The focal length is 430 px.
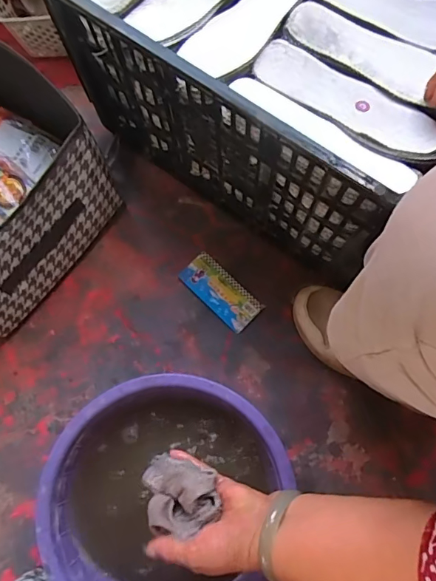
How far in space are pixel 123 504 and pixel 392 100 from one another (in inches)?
22.46

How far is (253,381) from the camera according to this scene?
62.3 cm

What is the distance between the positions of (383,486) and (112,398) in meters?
0.380

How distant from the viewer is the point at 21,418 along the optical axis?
62.8 centimetres

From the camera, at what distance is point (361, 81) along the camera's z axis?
1.576 ft

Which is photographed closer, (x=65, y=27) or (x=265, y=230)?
(x=65, y=27)

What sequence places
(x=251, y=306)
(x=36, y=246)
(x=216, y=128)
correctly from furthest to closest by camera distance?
(x=251, y=306) → (x=36, y=246) → (x=216, y=128)

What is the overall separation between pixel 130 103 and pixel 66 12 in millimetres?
136

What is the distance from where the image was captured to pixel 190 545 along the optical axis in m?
0.395

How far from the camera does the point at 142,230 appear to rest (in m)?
0.682

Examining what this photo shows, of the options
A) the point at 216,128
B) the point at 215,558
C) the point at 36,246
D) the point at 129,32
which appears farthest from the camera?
the point at 36,246

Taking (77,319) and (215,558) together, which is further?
(77,319)

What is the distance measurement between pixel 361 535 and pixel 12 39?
902 mm

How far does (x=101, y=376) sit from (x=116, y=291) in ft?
0.422

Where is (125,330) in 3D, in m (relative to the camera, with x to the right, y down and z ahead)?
(-0.140, 0.061, 0.648)

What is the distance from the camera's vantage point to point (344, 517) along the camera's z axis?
0.338 m

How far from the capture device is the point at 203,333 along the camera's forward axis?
2.106 feet

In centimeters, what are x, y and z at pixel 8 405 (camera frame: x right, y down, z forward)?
(-30.8, 16.9, 63.2)

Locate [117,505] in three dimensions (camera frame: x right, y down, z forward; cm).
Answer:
(-12.6, 26.8, 53.6)

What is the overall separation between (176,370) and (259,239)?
23.5 cm

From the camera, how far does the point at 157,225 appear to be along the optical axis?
681 millimetres

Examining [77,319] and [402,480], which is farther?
[77,319]

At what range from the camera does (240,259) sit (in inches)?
26.03
